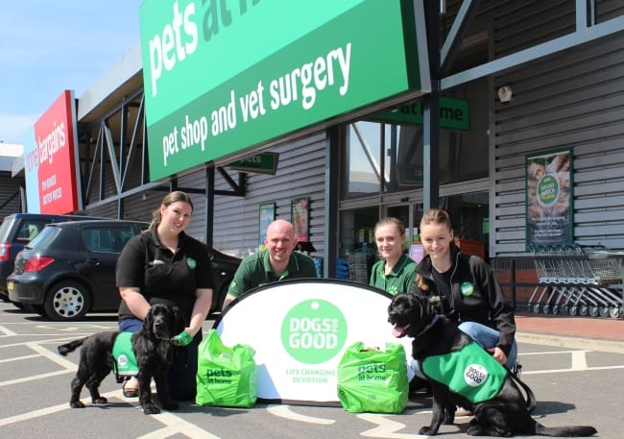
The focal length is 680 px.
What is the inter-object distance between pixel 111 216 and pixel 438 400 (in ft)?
122

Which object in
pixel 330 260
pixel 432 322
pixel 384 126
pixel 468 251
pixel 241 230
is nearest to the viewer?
pixel 432 322

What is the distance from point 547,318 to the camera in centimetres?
1106

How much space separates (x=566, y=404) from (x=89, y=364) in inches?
133

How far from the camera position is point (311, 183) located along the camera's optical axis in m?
18.5

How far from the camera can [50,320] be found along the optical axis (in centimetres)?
1095

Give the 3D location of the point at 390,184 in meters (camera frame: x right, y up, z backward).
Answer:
(1.83, 0.81, -15.84)

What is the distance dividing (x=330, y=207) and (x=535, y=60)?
422 centimetres

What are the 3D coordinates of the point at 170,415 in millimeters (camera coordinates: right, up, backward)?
(-955, -1321, -4574)

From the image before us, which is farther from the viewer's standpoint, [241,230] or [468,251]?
[241,230]

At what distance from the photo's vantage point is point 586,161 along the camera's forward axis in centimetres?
1143

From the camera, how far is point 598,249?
11031 mm

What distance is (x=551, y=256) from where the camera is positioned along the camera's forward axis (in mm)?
11602

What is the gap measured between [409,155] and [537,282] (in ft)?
15.5

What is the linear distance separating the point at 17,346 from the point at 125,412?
3945mm

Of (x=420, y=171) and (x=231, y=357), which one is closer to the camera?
(x=231, y=357)

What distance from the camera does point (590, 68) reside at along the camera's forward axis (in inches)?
452

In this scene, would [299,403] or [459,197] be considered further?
[459,197]

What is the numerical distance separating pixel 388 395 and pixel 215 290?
6.71m

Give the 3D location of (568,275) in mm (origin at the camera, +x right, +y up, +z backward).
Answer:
(4368, -947, -11531)

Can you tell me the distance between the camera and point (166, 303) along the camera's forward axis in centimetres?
495

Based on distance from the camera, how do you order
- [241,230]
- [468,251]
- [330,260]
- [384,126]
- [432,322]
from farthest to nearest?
[241,230]
[384,126]
[468,251]
[330,260]
[432,322]

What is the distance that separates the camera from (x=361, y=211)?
1694cm
